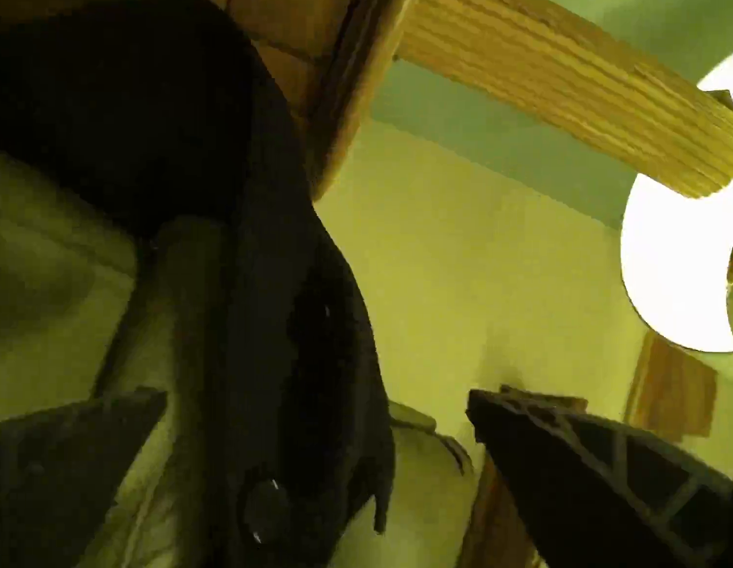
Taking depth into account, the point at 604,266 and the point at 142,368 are 161.3 centimeters apart.
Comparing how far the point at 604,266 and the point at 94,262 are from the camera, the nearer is the point at 94,262.
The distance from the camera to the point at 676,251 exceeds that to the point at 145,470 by 59.0 centimeters.
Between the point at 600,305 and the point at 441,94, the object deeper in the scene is the point at 600,305.
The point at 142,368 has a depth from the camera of 14.9 centimeters.
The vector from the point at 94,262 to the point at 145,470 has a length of 7.2 centimeters.
